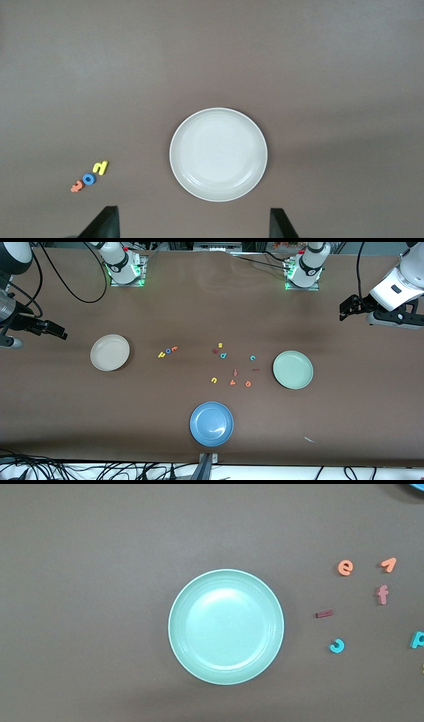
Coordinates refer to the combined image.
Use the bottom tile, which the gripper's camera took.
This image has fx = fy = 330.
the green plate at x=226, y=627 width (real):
0.20 meters.
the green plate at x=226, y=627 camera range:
0.58 meters.
